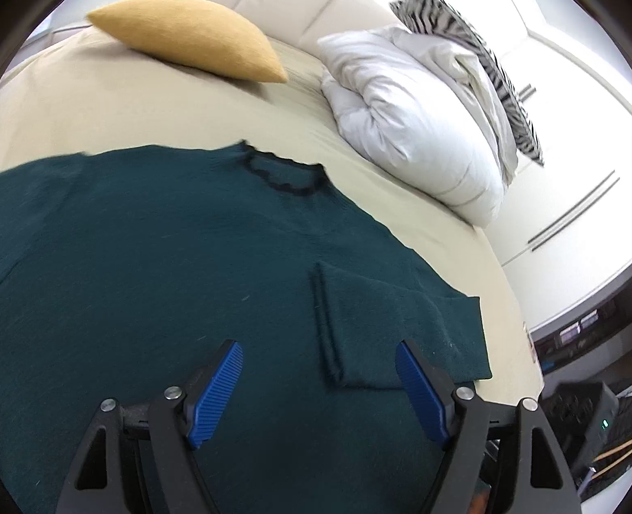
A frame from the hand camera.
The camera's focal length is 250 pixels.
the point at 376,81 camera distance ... 38.1 cm
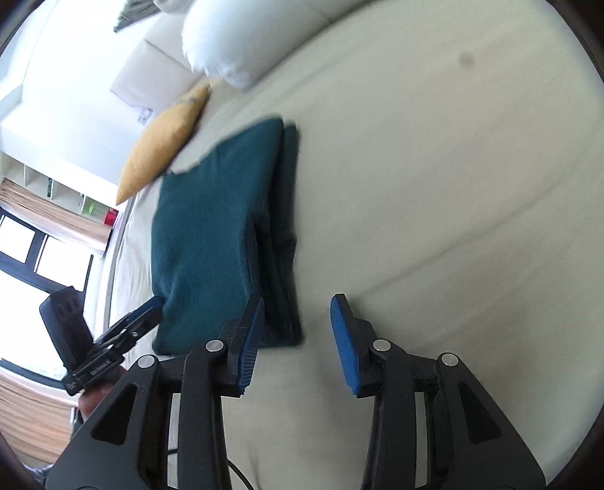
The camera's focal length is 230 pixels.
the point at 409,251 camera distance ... 11.6 cm
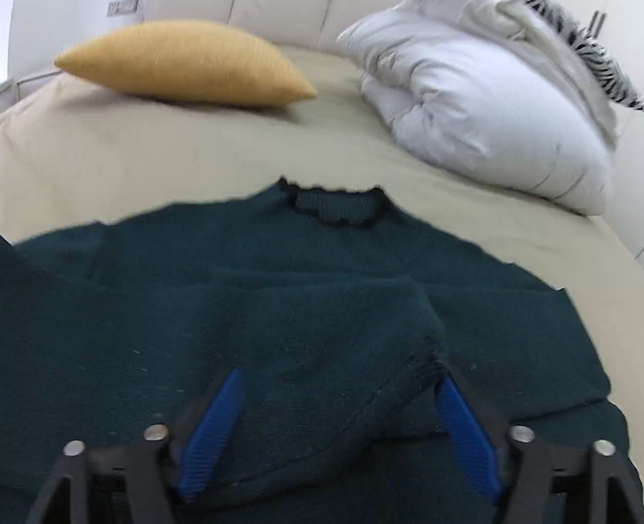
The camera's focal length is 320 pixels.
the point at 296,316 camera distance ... 17.4 cm
